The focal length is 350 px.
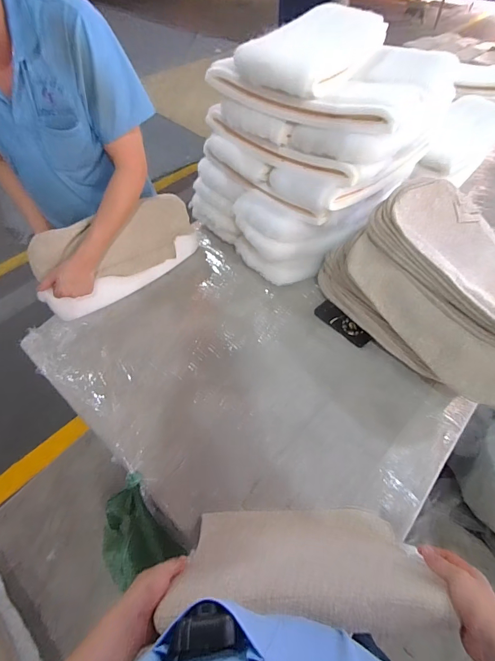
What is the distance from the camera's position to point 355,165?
29.38 inches

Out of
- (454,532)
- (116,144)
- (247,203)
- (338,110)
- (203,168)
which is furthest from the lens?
(454,532)

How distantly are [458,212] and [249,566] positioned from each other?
0.86 metres

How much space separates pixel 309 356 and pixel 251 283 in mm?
304

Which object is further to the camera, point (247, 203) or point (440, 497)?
point (440, 497)

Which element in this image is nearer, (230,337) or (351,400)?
(351,400)

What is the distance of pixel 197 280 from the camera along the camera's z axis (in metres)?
1.10

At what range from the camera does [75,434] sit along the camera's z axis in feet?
5.29

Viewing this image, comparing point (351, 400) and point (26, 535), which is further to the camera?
point (26, 535)

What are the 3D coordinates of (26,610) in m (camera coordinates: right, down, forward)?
(-0.737, 0.936, 1.180)

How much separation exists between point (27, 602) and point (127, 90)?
1583 mm

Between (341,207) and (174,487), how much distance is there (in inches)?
28.43

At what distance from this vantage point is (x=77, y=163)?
83.3 cm

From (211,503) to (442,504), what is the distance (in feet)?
3.43

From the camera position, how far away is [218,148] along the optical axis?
3.153 feet

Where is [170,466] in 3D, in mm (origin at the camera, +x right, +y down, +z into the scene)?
(-163, 287, 745)

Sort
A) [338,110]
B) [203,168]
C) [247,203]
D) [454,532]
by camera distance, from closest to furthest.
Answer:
[338,110] < [247,203] < [203,168] < [454,532]

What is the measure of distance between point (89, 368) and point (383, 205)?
0.81 meters

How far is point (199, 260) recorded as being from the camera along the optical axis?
45.13 inches

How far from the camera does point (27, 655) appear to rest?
3.476 ft

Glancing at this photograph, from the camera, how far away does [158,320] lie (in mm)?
993

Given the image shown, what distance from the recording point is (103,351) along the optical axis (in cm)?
92.2

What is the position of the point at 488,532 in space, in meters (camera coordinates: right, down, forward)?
(0.835, 0.697, 1.221)
